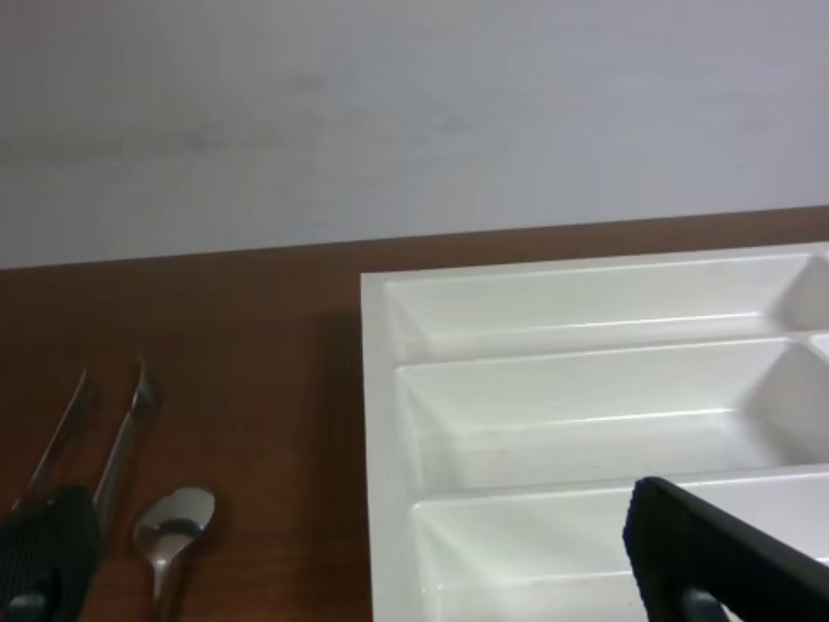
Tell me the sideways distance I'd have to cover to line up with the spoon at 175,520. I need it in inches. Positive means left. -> 4.1
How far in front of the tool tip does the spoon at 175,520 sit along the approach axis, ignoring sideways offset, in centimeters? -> 15.3
